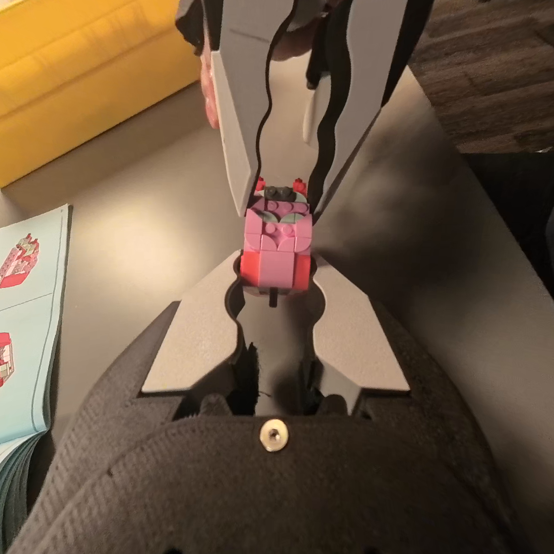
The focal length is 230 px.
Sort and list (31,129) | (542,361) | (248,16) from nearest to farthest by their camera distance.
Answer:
(248,16) < (542,361) < (31,129)

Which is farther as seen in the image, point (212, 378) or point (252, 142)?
point (252, 142)

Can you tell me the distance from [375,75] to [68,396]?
258mm

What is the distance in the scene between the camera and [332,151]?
0.11 m

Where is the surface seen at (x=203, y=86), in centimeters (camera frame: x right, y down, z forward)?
(-3.9, -10.0, 12.2)

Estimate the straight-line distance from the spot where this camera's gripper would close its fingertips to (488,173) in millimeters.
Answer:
315

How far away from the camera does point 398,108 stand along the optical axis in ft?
0.72

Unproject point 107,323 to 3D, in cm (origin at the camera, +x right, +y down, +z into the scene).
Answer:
(-12.8, 3.5, 17.5)

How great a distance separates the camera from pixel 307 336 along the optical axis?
0.15 m

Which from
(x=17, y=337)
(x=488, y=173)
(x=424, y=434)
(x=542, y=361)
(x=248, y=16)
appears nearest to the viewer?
(x=424, y=434)

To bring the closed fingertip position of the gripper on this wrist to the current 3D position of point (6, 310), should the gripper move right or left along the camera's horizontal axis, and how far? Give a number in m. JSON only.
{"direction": "left", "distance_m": 0.224}

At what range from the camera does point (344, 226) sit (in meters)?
0.18

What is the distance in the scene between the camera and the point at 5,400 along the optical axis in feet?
0.52

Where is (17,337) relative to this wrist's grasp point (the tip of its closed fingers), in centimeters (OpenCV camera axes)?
(-20.1, 6.2, 2.8)

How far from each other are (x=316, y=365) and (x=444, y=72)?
1761mm

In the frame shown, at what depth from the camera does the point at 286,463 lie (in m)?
0.05

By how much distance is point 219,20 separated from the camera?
8.3cm

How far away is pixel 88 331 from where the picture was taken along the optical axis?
0.575 feet

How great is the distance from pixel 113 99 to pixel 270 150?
0.18m

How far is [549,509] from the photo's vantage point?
0.347 ft

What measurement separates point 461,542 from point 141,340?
0.284ft

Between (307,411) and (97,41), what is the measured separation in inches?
13.66

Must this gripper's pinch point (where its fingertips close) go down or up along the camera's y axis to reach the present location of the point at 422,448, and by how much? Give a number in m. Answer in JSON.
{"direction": "down", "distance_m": 0.053}

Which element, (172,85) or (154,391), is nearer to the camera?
(154,391)

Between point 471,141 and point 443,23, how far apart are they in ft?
3.09

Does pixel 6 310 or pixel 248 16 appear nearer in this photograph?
pixel 248 16

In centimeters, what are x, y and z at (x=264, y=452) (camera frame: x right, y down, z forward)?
(-0.3, 3.6, 4.7)
